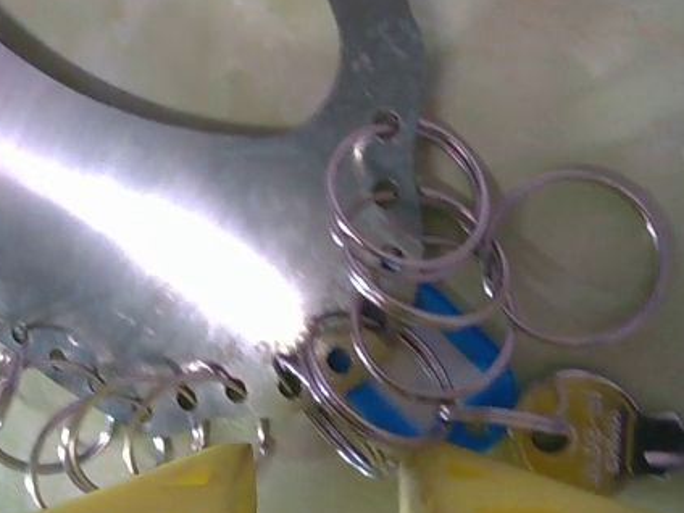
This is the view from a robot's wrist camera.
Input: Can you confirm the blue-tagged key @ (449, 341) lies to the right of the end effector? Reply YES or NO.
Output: YES
